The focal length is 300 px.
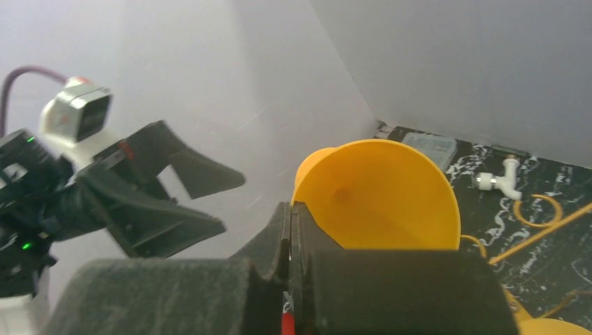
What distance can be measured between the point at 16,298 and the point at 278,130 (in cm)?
62.6

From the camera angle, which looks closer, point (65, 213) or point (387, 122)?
point (65, 213)

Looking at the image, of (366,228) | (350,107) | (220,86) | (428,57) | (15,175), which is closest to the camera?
(366,228)

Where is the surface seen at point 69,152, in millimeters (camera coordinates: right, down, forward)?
(-202, -16, 267)

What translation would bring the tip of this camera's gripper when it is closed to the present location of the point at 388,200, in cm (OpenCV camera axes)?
(5.9, -0.1, 1.8)

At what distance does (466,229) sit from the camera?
630 mm

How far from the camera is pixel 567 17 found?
41.9 cm

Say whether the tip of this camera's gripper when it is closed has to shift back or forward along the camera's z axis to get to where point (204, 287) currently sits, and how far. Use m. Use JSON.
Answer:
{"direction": "back", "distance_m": 0.117}

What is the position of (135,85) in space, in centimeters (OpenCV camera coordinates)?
(-33.5, -17.7, 62.3)

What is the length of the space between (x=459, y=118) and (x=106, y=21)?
0.782 m

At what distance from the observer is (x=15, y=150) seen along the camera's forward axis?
26.8 cm

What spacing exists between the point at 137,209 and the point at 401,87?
2.361 feet

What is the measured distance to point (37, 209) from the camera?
29.6 cm

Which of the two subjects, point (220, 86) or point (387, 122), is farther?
point (387, 122)

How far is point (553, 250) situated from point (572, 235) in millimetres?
42

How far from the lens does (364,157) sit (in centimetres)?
16.0

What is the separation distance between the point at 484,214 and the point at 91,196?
68.2cm

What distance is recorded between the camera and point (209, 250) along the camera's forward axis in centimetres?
83.3

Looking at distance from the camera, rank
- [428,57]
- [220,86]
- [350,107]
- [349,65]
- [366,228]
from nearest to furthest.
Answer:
1. [366,228]
2. [428,57]
3. [220,86]
4. [349,65]
5. [350,107]

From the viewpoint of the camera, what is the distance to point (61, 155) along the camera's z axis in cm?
29.9

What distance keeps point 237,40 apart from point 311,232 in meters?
0.701

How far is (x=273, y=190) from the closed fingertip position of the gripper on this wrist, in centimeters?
74.2

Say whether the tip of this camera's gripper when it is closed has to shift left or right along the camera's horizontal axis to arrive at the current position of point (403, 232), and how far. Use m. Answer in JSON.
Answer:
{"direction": "right", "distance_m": 0.066}

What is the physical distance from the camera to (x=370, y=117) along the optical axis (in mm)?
1009

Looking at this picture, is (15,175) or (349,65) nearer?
(15,175)

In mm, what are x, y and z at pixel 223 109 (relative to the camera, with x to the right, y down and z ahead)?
(-177, -149, 736)

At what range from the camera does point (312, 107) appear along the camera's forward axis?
0.871m
